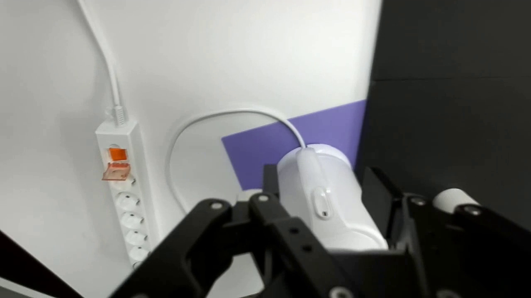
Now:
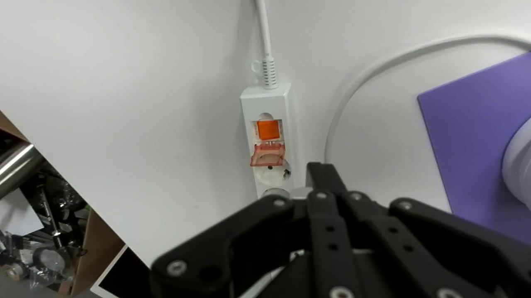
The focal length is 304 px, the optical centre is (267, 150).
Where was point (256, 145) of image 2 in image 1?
[109, 163]
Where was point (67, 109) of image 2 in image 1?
out of view
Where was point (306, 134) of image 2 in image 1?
[151, 154]
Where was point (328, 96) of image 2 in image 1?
[164, 132]
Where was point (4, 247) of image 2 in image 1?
out of view
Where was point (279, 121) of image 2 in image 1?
[125, 149]
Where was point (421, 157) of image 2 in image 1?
[227, 173]
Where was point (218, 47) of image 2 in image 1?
[80, 91]
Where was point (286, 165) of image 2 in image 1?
[131, 177]
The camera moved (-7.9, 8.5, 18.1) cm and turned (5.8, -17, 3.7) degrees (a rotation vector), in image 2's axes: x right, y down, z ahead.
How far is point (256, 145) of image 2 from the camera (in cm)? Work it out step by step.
In image 1: (109, 163)
Lens distortion: small
Corrected for the turn = (109, 163) rotated by (-5.8, 17, -3.7) degrees = (212, 198)
Shift in y = 198 − 145 = 53 px
Pixels from centre = 198 − 150 = 48 px
Depth = (focal length × move down − pixels from centre × move ahead) / shift = (304 × 8.5 − 48 × 18.1) / 53 = (2584 − 868.8) / 53 = 1715.2 / 53 = 32.4 cm
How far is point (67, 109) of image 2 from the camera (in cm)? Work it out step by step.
In image 1: out of view, so can't triangulate
Estimated depth ≈ 38.7 cm
